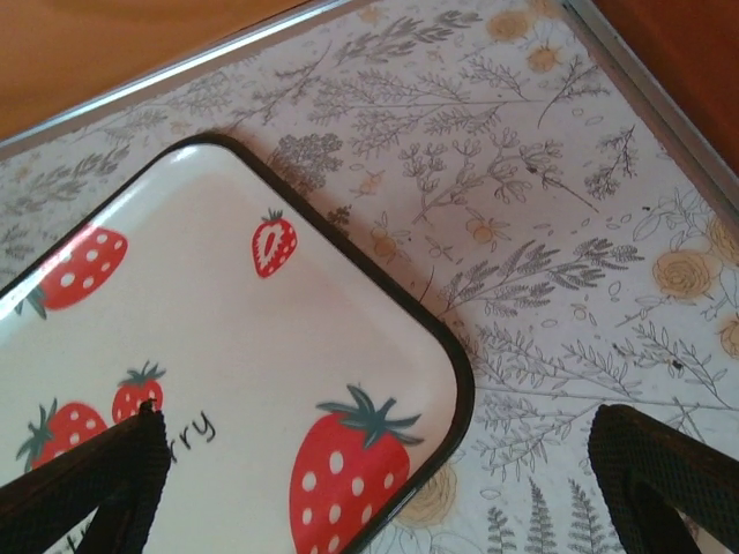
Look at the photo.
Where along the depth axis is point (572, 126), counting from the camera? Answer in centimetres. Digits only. 27.4
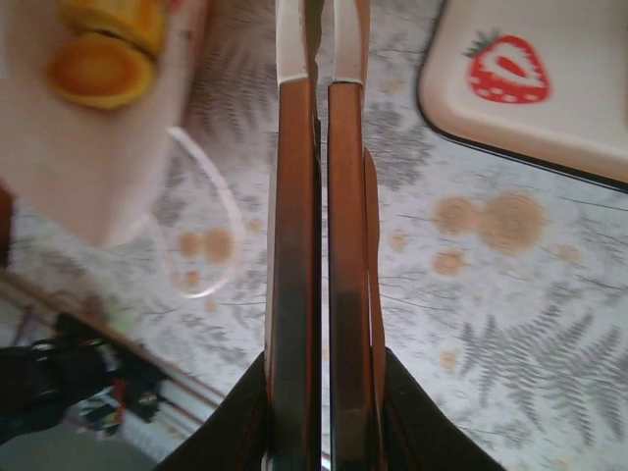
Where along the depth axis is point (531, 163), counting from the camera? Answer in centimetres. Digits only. 26.8
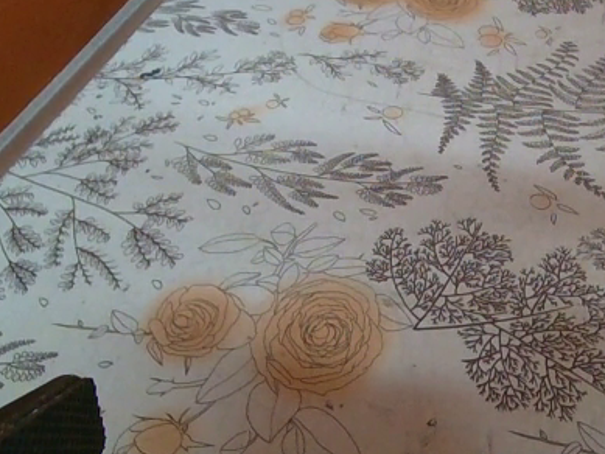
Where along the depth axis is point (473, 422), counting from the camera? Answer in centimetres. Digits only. 16.4
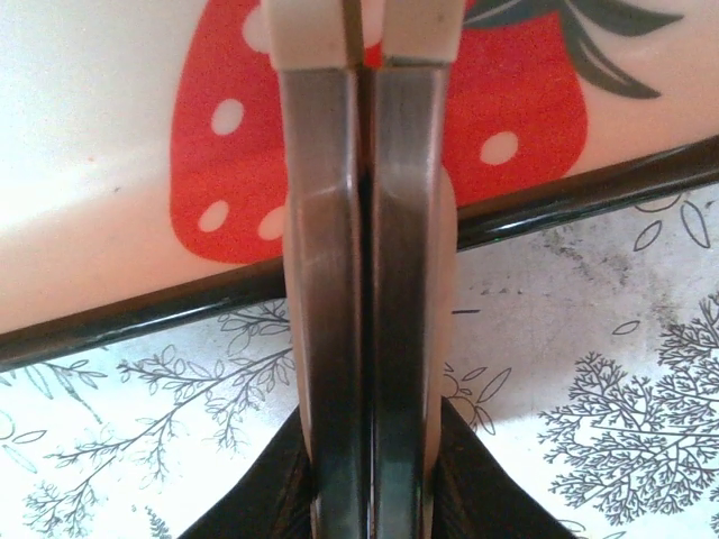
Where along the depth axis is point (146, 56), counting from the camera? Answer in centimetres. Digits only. 7.2
